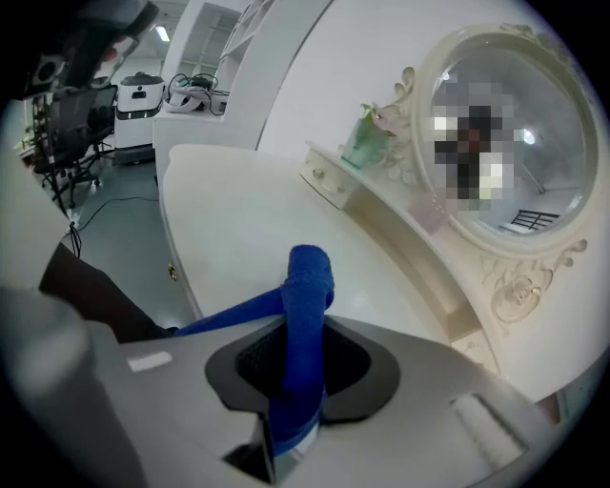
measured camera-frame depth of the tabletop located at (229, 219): 6.5 inches.
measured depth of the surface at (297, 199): 10.6 inches.
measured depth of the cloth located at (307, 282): 3.7 inches.
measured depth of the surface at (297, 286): 3.7 inches.
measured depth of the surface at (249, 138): 28.3 inches.
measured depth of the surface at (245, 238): 6.2 inches.
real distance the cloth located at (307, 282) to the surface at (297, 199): 8.2 inches.
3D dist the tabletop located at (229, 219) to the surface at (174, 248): 2.8 inches.
